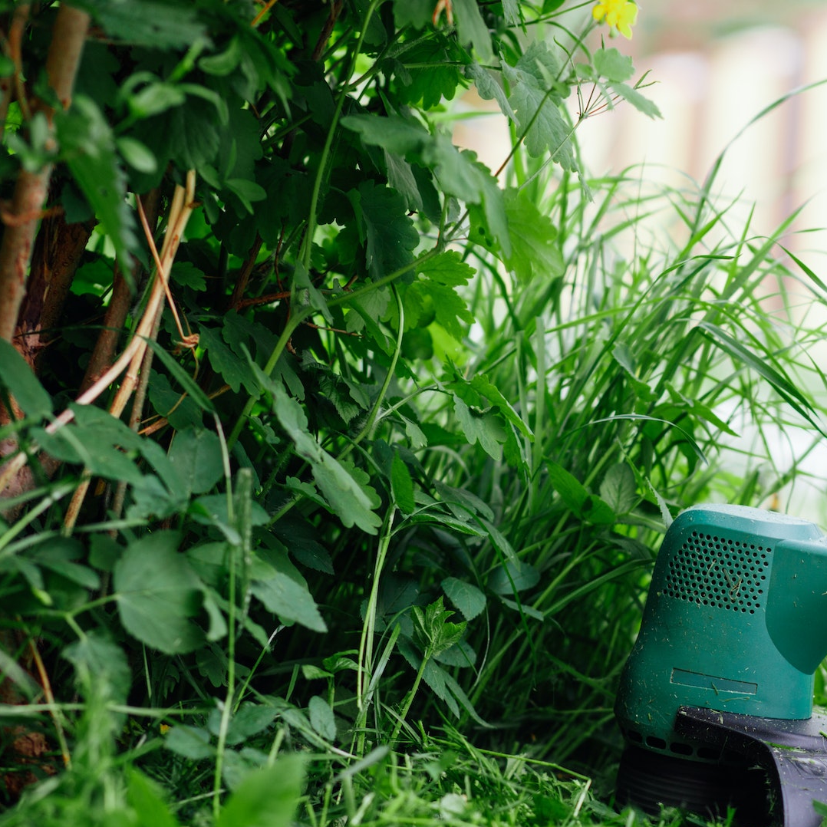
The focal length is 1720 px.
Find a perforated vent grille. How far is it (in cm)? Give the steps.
Position in the image: (717, 573)
Edge pixels: (667, 570), (766, 576)
Apparent size = √((766 - 667)² + (576 - 570)²) = 99 px
True size ≈ 7.4 cm
Distance from the camera = focal length × true size / apparent size = 1720 × 7.4 / 99 = 128.6 cm
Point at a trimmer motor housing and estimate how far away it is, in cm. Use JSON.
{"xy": [771, 657], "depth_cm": 127.1}
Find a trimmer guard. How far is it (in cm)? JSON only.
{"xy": [797, 777], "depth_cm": 120.6}
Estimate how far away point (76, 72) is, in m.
1.059
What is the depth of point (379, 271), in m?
1.217
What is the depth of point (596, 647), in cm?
146.3
